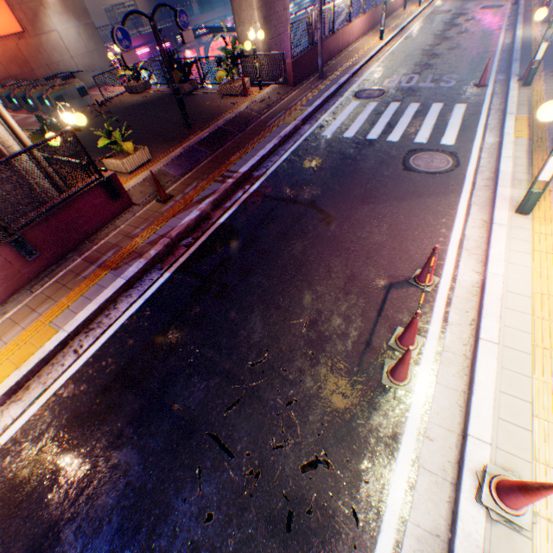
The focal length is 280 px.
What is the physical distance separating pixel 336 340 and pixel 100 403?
3840 mm

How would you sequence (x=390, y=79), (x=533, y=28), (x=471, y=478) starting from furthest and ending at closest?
(x=533, y=28) > (x=390, y=79) > (x=471, y=478)

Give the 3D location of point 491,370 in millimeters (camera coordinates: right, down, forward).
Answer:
(2833, 1237, 3648)

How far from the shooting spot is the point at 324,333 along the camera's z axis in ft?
15.0

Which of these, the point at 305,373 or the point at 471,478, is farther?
the point at 305,373

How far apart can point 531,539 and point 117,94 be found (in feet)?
70.1

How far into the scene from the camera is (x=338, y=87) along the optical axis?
12.2 metres

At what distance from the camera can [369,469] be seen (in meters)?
3.31

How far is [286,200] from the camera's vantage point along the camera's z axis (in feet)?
24.0

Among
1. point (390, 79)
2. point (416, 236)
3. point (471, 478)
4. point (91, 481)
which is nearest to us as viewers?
point (471, 478)

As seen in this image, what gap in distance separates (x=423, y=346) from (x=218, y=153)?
27.8 ft

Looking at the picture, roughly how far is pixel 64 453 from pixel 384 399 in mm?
4557

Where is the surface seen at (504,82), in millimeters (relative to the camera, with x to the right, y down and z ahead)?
(8550, -7284, 10383)

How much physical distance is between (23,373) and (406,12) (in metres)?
31.7

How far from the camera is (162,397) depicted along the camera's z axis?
4.25 metres

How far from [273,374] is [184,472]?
167 cm

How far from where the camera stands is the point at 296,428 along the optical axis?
3713 mm

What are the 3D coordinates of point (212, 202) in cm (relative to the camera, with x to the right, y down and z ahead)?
(-172, -197, 737)

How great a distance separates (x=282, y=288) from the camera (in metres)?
5.35

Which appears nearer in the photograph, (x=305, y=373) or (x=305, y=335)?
(x=305, y=373)

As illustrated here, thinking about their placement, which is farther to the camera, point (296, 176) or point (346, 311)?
point (296, 176)

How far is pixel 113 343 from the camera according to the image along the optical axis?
5047 mm

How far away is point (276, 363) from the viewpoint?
4355 mm
